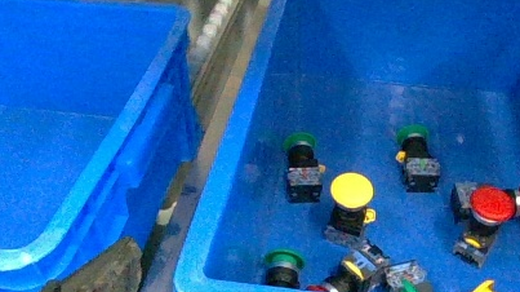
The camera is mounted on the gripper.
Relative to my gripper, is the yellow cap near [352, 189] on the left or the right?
Right
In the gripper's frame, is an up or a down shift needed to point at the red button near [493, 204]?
Down
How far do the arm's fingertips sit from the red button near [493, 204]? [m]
0.431 metres
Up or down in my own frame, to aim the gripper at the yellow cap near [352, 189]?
Down
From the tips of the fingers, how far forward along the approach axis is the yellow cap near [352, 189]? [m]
0.333 metres
